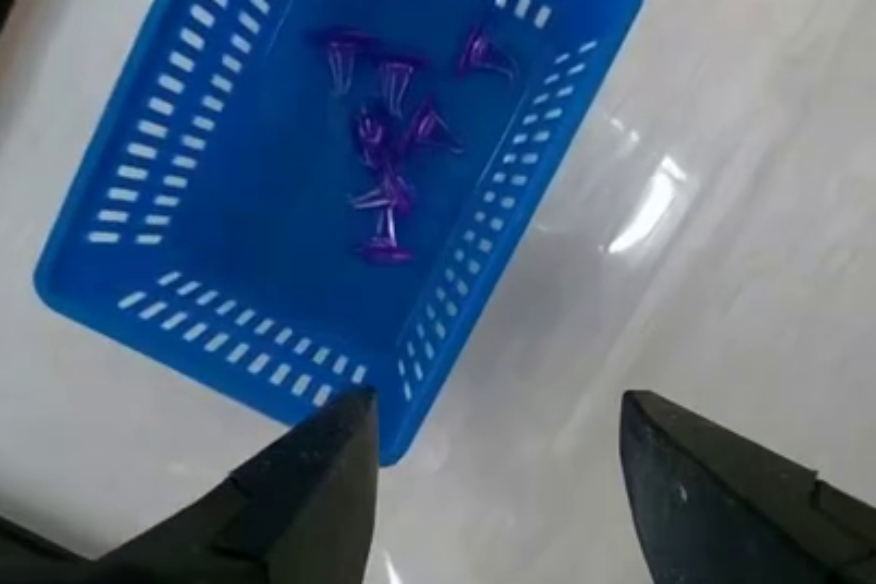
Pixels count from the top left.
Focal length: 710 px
Q: Which way should I jog the tool to line it up with the blue basket seen at x=149, y=258, left or right?
A: left
Q: Please estimate how far the blue basket seen at x=149, y=258 lies ahead of the gripper tips along its pointing axis.
A: 12.2 centimeters
